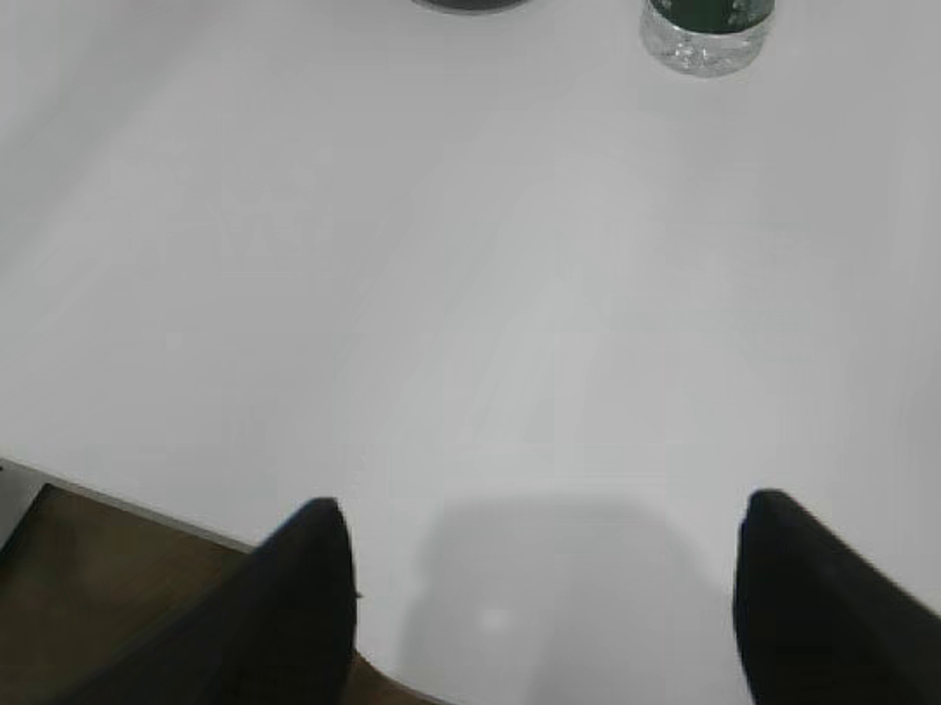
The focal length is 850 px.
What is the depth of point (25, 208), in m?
0.336
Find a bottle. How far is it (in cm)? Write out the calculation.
Position in the image: (706, 38)
Edges: (643, 38), (765, 38)
Span in the image = 765 - 643 = 122 px
True span ~ 5.2 cm
Depth = focal length * true span / span in the image = 850 * 5.2 / 122 = 36.2 cm
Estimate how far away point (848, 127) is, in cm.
36.7
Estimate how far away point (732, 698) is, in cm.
25.8
